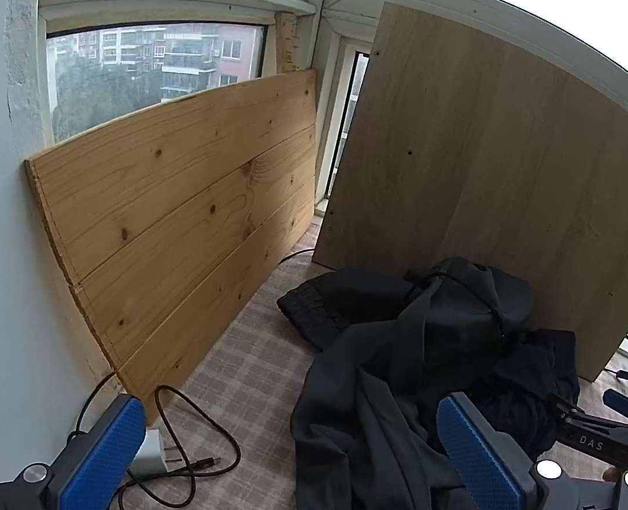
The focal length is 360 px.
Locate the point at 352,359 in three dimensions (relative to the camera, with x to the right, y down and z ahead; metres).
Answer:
(0.036, 0.097, 0.320)

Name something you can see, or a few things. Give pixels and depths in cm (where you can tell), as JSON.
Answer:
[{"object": "white charger", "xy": [150, 455], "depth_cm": 22.6}, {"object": "pale laminate board", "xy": [506, 172], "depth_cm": 38.7}, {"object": "charcoal hooded garment", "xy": [390, 455], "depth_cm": 23.7}, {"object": "pine board", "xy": [182, 212], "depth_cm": 26.0}, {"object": "looped dark cable", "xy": [182, 478]}]

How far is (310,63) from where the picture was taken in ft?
1.46

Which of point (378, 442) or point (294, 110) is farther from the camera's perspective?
point (294, 110)

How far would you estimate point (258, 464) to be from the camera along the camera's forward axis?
10.53 inches

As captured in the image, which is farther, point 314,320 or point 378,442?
point 314,320

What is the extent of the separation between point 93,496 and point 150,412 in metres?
0.24

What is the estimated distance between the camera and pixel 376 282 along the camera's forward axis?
39.9 cm

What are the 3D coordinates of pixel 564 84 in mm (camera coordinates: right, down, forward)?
(305, -216, 316)

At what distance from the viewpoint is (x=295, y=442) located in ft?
0.87

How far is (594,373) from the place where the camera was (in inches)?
16.95

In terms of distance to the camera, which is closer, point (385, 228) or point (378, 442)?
point (378, 442)

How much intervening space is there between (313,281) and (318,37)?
0.33 metres

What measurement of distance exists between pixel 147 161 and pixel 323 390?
0.23 metres

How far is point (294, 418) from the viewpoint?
27.7 cm

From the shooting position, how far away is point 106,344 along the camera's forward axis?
20.7 cm

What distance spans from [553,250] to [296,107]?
38.1 cm

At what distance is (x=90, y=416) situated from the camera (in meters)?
0.22
